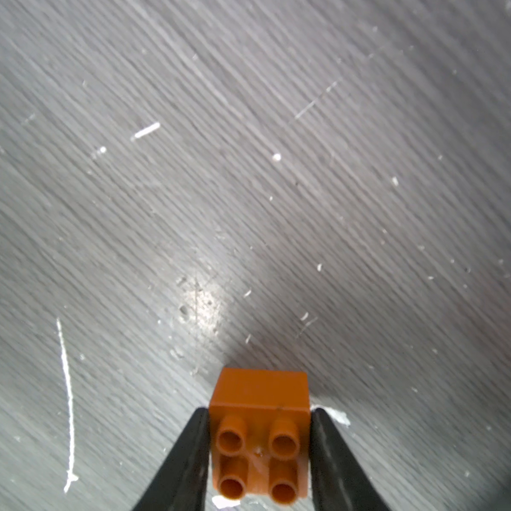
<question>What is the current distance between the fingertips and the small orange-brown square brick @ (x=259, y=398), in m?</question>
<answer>approximately 0.012 metres</answer>
